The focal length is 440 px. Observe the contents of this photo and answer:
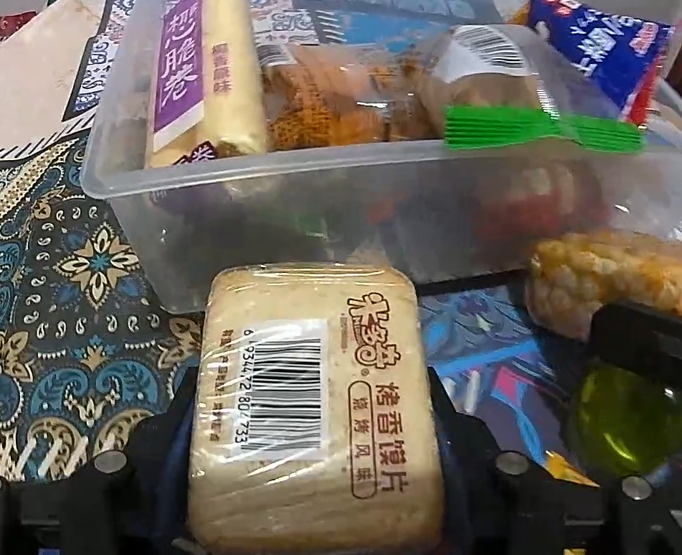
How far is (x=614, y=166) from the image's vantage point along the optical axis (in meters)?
0.127

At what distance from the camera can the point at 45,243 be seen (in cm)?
16.0

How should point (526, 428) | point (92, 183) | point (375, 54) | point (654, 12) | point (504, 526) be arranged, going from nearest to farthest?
point (504, 526)
point (92, 183)
point (526, 428)
point (375, 54)
point (654, 12)

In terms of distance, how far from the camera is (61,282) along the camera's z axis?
5.96 inches

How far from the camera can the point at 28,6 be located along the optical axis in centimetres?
90.9

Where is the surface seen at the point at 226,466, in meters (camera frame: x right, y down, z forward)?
(-0.023, 0.040, 0.085)

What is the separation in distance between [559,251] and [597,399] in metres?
0.055

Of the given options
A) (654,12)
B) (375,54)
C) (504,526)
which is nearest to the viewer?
(504,526)

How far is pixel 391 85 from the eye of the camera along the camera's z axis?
150mm

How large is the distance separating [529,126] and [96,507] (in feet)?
0.447

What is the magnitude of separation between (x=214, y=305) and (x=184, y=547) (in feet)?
0.231

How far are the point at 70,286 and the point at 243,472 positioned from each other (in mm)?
116

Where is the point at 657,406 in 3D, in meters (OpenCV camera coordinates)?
(0.105, 0.043, 0.114)

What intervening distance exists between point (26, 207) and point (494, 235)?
0.210 meters

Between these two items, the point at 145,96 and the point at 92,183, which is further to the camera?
the point at 145,96

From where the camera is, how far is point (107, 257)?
0.160 m

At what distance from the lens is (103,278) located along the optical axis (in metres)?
0.155

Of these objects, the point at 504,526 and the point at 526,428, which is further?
the point at 526,428

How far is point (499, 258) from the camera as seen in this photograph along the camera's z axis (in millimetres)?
167

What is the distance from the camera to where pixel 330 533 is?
78mm

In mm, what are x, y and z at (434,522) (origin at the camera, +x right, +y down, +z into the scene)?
(20, 51, 81)

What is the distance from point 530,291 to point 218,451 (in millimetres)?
124

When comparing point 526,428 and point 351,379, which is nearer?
point 351,379
